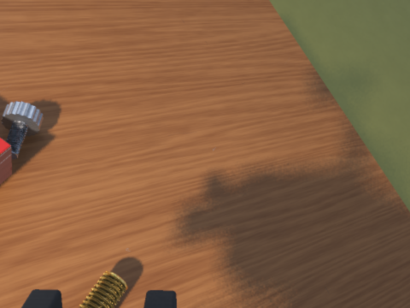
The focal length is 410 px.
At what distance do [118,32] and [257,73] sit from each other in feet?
0.528

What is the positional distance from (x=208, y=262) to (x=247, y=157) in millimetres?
118

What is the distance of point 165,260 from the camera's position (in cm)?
31.7

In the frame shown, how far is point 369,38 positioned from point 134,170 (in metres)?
1.827

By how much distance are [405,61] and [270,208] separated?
1806mm

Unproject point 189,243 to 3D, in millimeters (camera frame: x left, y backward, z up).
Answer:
(13, -332, -72)

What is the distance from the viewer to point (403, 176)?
4.857ft

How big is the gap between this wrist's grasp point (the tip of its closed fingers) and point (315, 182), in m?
0.319

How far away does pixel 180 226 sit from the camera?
33.7cm

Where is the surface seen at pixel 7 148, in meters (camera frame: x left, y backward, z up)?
(0.133, -0.274, 0.004)

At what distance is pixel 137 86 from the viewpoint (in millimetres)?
398

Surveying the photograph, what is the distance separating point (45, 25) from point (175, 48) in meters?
0.133

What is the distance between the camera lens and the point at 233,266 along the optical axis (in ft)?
1.101

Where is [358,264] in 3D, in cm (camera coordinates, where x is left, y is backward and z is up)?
(-14.0, -38.3, -10.1)

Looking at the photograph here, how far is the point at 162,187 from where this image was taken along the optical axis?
350 mm

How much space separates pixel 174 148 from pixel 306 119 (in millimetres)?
168

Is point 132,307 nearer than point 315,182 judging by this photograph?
Yes

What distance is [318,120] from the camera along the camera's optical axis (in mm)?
468

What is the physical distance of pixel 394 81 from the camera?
178.6cm

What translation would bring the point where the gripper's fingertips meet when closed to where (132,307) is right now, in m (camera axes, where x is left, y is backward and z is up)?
(0.019, -0.159, -0.059)

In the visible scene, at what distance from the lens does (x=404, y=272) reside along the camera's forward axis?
39.8cm
